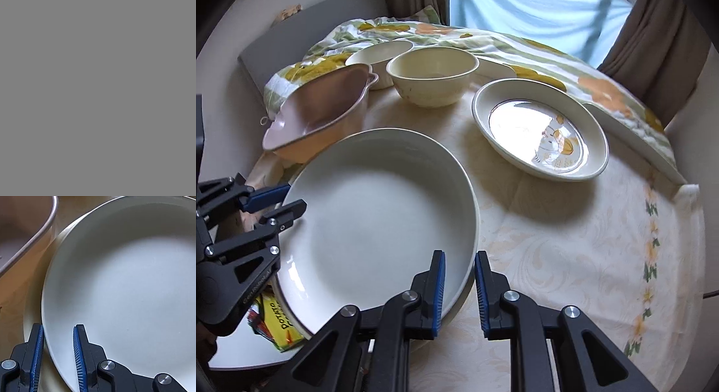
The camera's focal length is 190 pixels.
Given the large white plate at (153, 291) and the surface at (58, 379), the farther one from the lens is the large white plate at (153, 291).
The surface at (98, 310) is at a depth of 13.8 cm.
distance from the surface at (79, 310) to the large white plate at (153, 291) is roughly 6.0 cm
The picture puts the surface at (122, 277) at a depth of 14.7 cm.
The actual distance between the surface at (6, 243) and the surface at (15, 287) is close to 8.1 cm.
